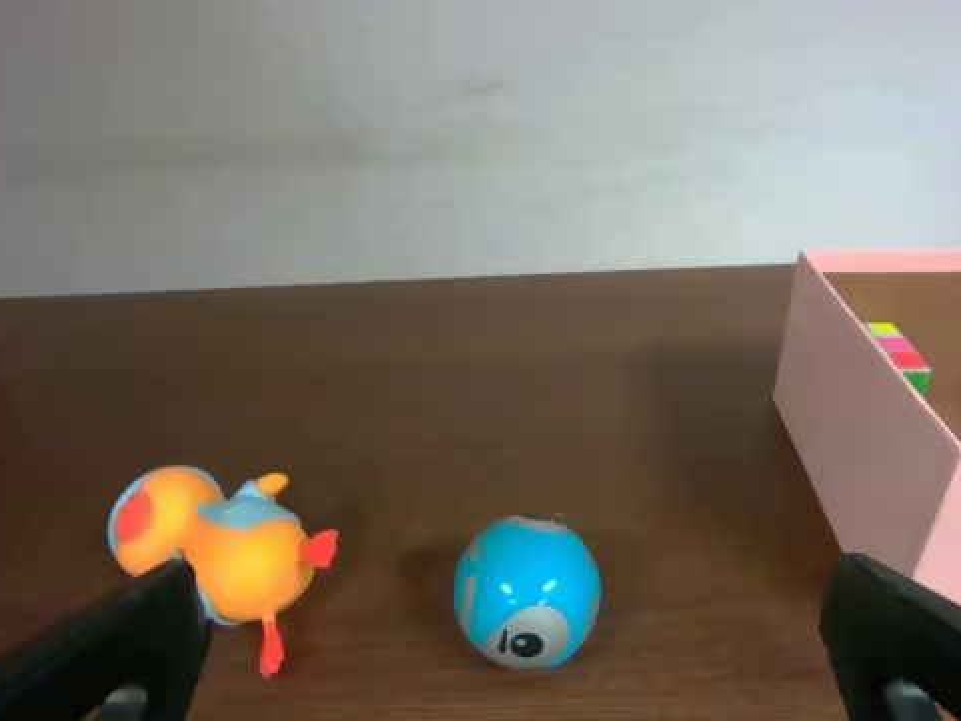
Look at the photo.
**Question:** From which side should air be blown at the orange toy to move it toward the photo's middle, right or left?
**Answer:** Left

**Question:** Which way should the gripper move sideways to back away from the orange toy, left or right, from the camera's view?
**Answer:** Right

